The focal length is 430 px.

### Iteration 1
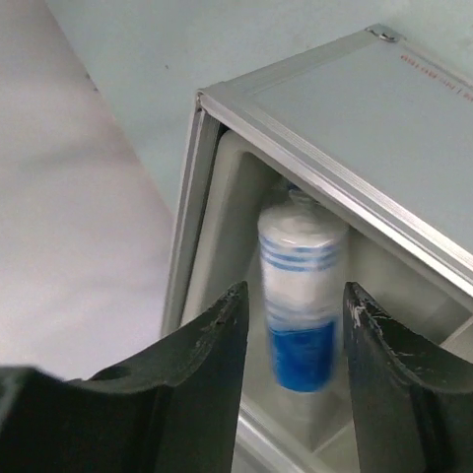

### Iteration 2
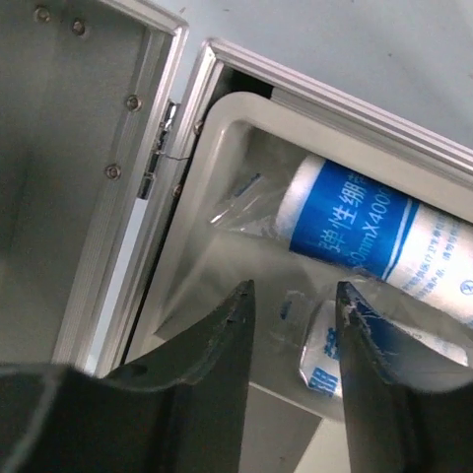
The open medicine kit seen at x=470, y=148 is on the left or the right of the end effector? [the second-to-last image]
right

